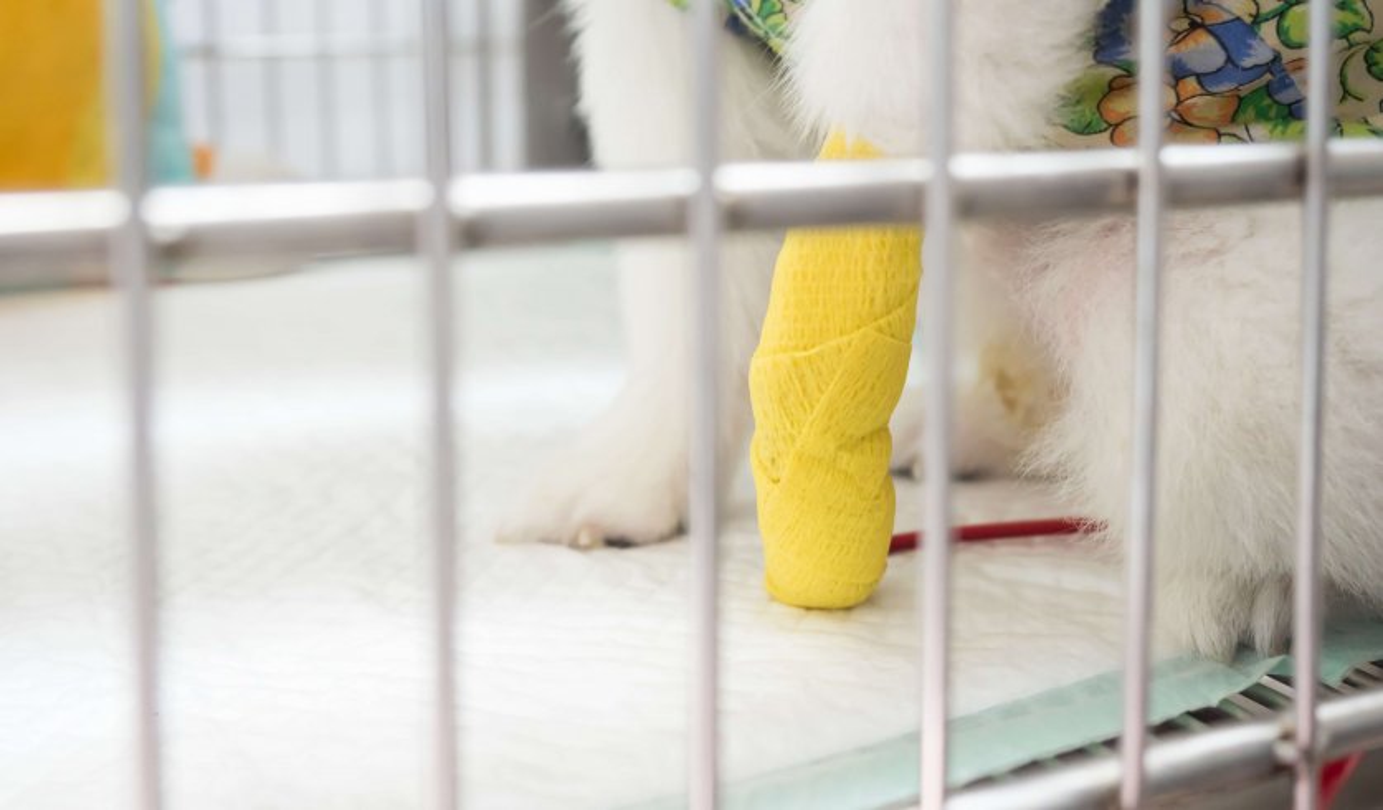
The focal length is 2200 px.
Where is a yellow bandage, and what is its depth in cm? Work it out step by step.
Location: (831, 404)
Opposite edges: (812, 605), (858, 142)
Span in pixels = √((858 − 812)² + (605 − 142)²) = 465 px
Physical span ≈ 12.0 cm
Depth = focal length × physical span ÷ span in pixels = 2200 × 12.0 ÷ 465 = 56.8 cm
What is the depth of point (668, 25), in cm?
67.7
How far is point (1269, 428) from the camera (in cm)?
54.1
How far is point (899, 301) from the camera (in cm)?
55.9
